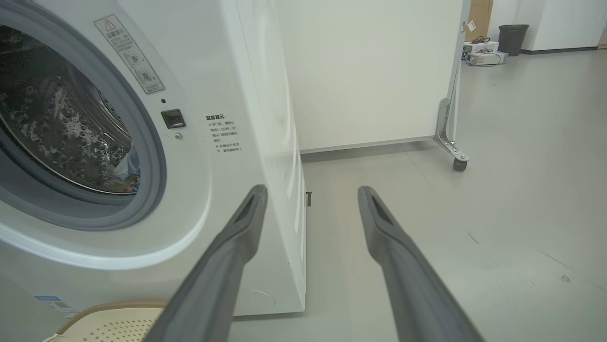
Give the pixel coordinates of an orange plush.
No orange plush in view.
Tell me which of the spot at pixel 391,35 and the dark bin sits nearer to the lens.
The spot at pixel 391,35.
